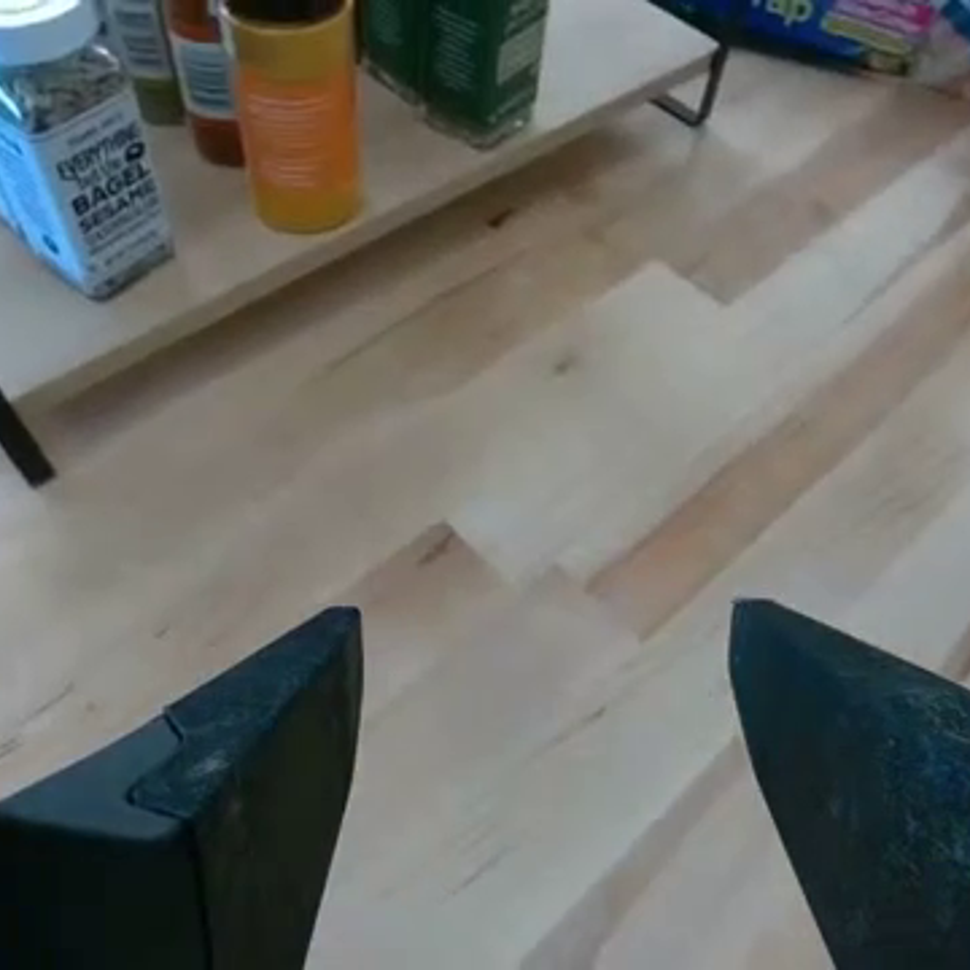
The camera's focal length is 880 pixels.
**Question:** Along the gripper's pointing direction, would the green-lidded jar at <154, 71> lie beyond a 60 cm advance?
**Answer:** No

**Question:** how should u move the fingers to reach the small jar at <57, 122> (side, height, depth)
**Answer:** Left: 13.9 cm, up: 7.2 cm and forward: 20.5 cm

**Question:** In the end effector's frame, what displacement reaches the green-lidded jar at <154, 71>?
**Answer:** Left: 14.2 cm, up: 9.8 cm and forward: 31.9 cm

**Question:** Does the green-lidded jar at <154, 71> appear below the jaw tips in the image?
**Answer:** No

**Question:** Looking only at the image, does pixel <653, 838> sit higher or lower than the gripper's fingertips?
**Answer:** Lower

